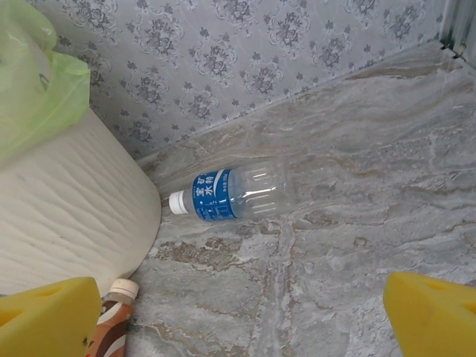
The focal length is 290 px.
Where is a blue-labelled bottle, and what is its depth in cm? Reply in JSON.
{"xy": [256, 190], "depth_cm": 39.9}
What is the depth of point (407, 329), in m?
0.08
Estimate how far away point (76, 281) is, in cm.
8.5
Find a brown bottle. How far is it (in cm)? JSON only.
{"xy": [108, 342], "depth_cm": 30.2}
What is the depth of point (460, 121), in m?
0.36
